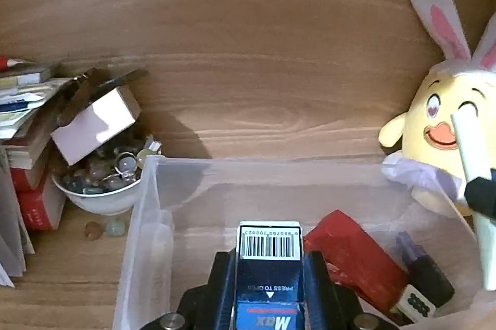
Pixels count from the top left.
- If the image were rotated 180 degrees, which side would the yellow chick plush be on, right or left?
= left
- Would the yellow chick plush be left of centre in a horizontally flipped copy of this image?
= yes
